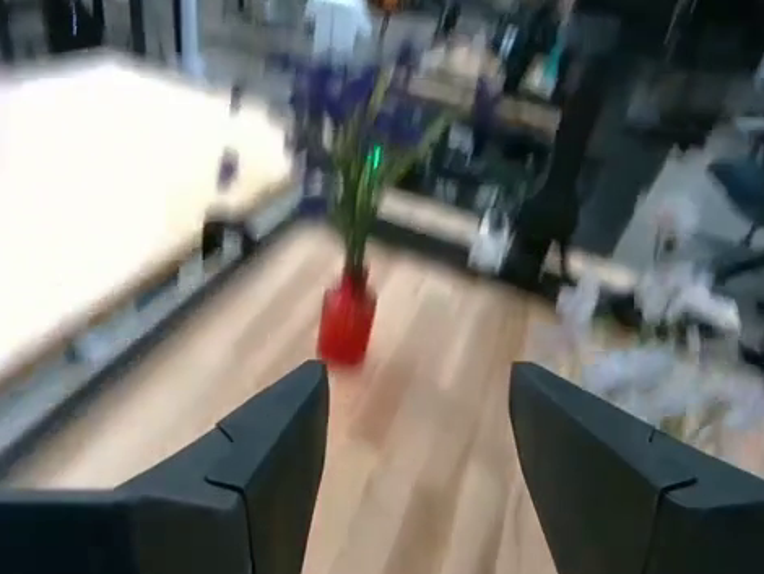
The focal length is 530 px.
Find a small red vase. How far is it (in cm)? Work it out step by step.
Pixel: (350, 301)
Edges: (323, 314), (373, 321)
Size in pixels = sqrt((373 - 323)**2 + (321 - 314)**2) = 50 px
Real size ~ 5.6 cm
Distance from the camera = focal length * real size / size in pixels = 530 * 5.6 / 50 = 59.4 cm
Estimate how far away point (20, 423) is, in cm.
47.3
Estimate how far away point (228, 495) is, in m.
0.057
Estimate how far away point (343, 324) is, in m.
0.579
